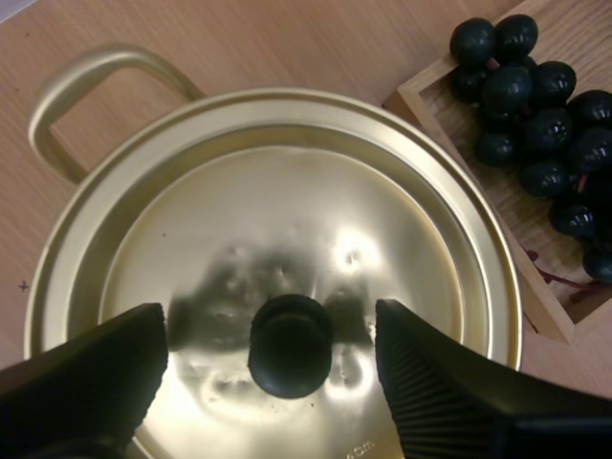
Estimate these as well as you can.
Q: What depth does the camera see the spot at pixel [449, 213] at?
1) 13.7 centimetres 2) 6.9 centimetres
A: 1
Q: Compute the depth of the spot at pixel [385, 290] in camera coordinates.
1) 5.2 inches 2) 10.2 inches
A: 1
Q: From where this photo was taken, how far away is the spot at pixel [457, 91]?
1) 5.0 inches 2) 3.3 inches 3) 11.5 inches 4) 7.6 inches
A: 4
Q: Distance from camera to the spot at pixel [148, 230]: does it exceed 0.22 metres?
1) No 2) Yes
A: 1
